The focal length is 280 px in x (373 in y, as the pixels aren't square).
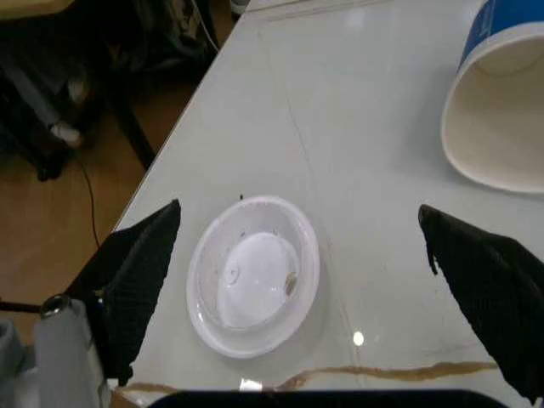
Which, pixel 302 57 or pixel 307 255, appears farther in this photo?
pixel 302 57

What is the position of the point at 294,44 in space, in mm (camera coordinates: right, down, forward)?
(30, -146, 337)

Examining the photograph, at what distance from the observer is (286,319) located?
6.70 inches

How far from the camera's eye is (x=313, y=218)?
21.1 cm

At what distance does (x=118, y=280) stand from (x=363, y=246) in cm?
15.9

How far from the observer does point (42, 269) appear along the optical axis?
1.284m

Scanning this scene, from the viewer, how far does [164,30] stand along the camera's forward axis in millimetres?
1708

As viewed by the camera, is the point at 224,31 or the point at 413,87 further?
the point at 224,31

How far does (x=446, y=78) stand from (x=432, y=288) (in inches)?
6.52

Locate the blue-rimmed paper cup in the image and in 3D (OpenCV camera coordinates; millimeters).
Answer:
[497,110], at (183, -55, 218)

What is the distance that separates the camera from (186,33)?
1.921 meters

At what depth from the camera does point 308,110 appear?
272 mm

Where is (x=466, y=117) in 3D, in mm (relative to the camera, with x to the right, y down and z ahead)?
(148, -48, 204)

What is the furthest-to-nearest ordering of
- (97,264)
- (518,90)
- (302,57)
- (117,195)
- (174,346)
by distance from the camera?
(117,195)
(302,57)
(518,90)
(174,346)
(97,264)

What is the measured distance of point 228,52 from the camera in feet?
1.192

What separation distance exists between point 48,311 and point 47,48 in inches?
77.80

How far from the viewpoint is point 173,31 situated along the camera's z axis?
178.9 centimetres

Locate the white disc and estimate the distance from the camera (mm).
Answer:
(254,287), 193 mm

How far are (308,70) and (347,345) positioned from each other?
0.737ft
